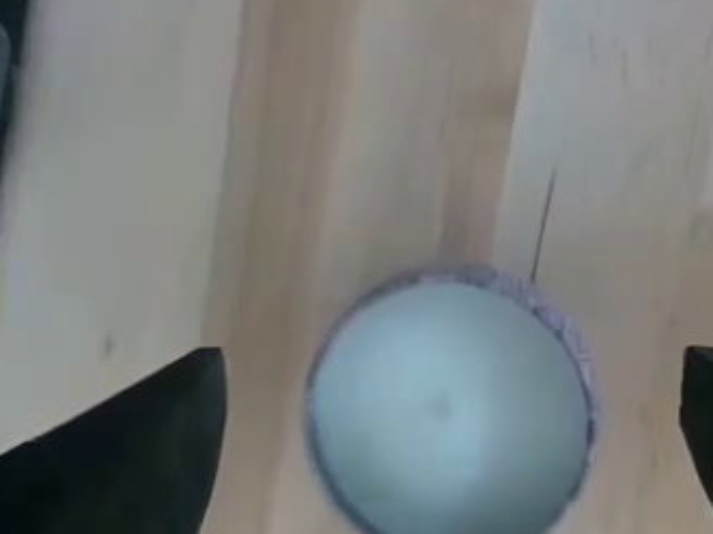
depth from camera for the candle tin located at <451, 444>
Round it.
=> 14 cm
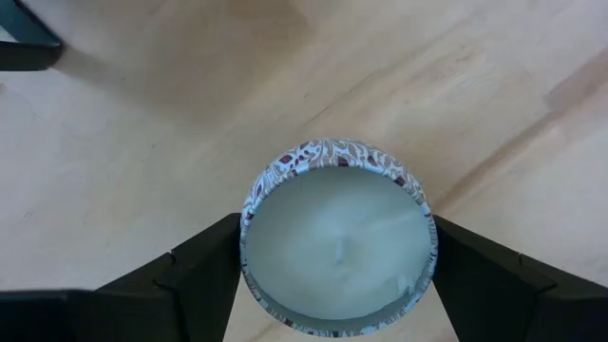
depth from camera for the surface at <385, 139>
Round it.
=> 11 cm
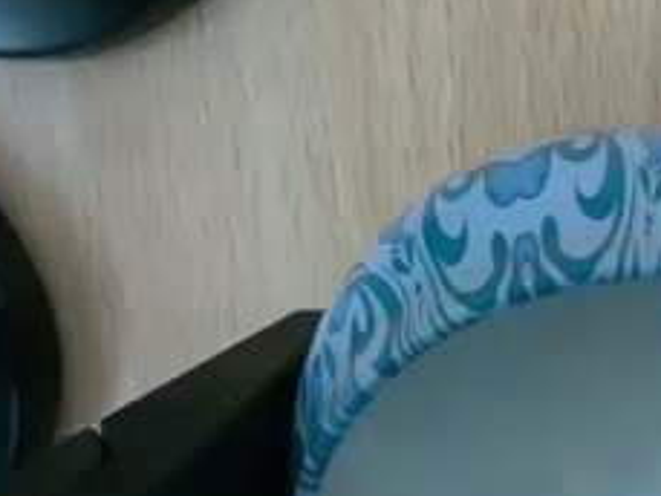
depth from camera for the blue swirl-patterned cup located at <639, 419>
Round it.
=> 8 cm
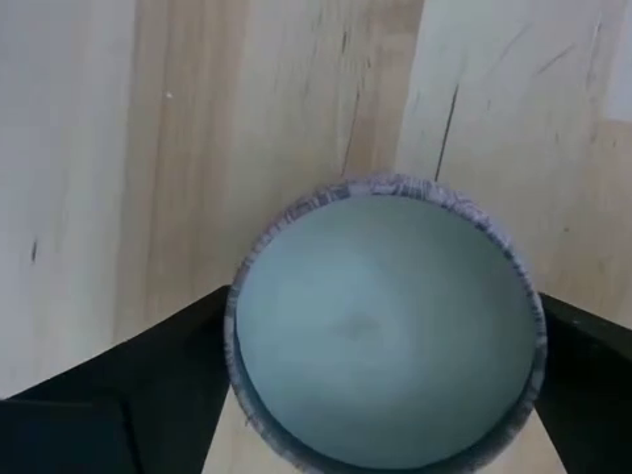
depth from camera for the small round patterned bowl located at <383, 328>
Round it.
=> 9 cm
